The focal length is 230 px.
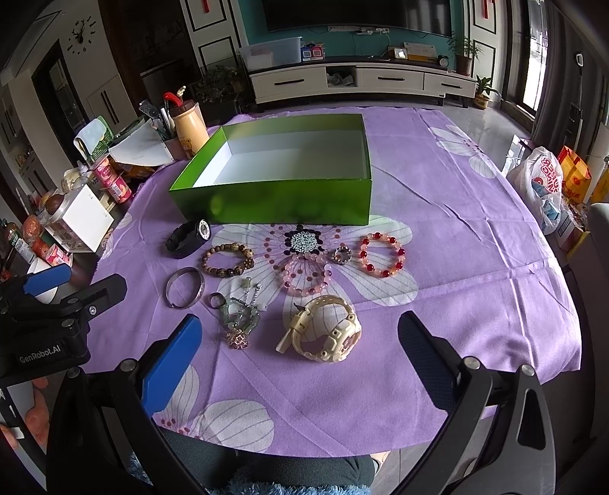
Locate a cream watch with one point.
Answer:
[324, 334]

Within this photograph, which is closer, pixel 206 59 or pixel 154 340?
pixel 154 340

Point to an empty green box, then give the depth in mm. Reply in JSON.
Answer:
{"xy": [274, 205], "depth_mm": 289}

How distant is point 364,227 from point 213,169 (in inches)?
11.61

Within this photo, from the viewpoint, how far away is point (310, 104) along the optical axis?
169.3 cm

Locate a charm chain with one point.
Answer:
(240, 320)

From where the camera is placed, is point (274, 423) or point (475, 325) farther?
point (475, 325)

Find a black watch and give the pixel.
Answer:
(188,237)

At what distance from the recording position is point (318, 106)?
5.379ft

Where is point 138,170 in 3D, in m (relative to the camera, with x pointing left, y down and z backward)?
(0.400, -0.190, -0.452)

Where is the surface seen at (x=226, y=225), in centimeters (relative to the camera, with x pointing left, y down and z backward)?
(11.0, -3.3, -33.2)

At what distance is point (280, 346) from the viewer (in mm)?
205

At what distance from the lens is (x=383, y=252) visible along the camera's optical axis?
26.7 cm

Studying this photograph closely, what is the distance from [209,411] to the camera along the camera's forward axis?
0.583 feet

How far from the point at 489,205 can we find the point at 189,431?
50.1 cm

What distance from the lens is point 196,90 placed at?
1521 millimetres

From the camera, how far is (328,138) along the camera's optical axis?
1.323 ft

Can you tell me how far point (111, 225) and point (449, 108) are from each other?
249.1cm

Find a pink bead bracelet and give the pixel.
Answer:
(307, 274)

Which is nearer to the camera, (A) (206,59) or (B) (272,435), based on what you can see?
(B) (272,435)

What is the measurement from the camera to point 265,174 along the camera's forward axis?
1.292 feet

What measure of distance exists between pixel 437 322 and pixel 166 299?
1.071 ft

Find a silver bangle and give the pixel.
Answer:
(185, 287)
